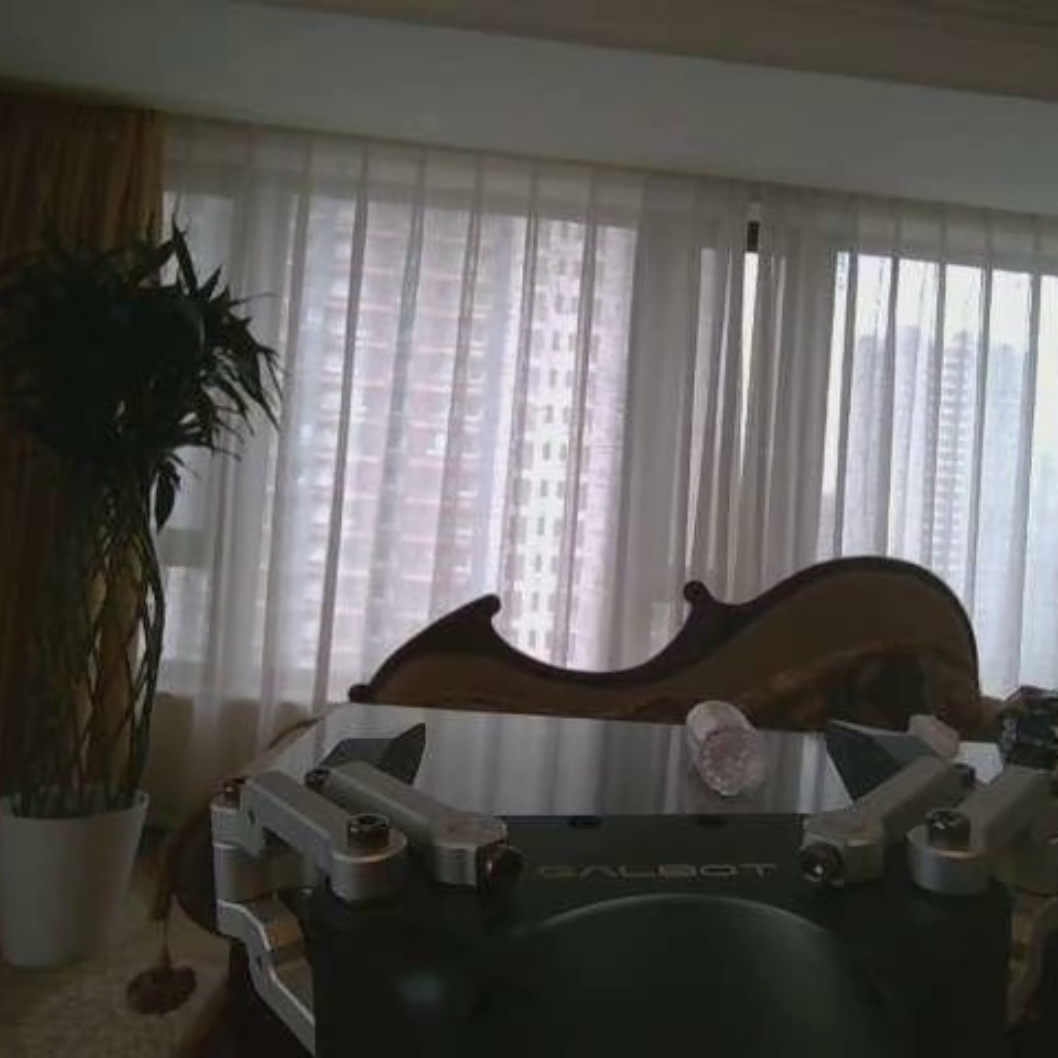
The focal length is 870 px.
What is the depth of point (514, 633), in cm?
286.1
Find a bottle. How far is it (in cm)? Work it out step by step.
Pixel: (724, 743)
Edge pixels: (692, 762), (757, 730)
Size in the image = sqrt((757 - 692)**2 + (762 - 730)**2) = 72 px
True size ~ 6.6 cm
Distance from the camera = focal length * true size / size in the image = 870 * 6.6 / 72 = 79.8 cm
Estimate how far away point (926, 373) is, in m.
3.05
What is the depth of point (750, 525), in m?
2.97
